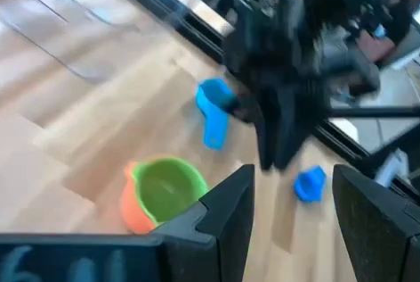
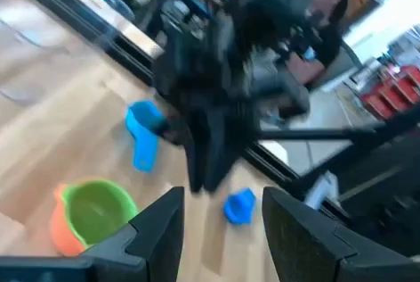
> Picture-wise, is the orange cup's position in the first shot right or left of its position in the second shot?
right
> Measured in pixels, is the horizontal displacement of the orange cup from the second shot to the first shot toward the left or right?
right
